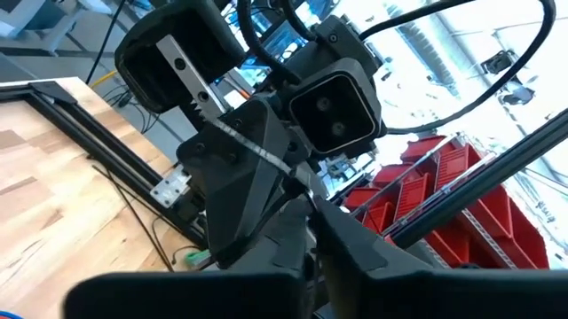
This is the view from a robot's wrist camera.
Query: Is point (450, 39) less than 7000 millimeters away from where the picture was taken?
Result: Yes
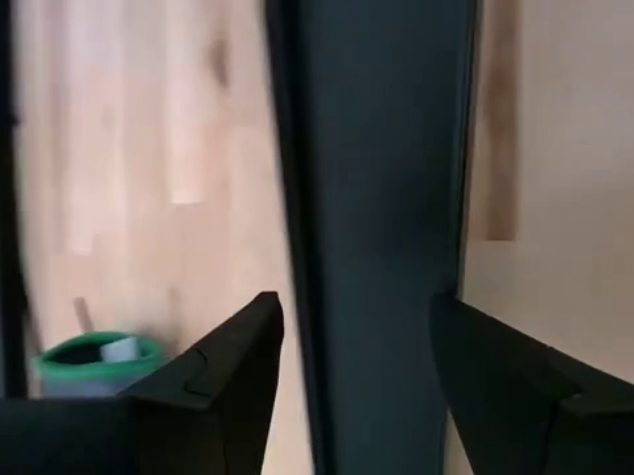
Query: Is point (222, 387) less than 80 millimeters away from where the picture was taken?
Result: Yes
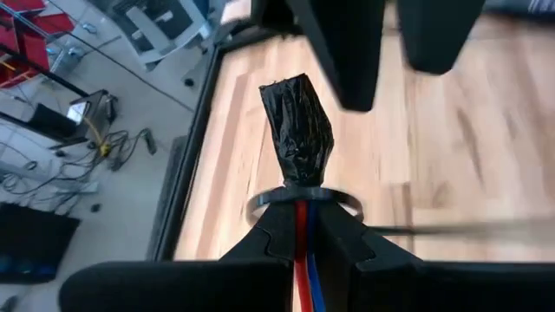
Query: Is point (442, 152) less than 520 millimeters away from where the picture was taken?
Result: Yes
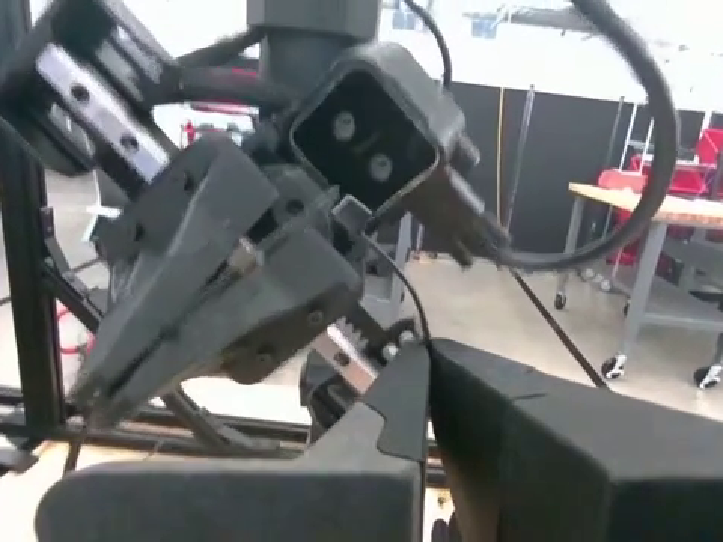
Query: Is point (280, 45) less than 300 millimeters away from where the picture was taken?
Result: Yes
